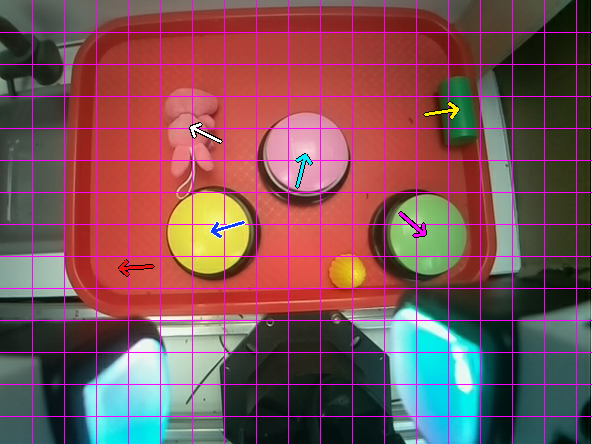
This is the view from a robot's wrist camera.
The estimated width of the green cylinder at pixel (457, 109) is 3.0cm.
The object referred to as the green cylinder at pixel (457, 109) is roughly 6.5cm long.
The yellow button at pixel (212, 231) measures 7.1cm across.
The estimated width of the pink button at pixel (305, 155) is 7.6cm.
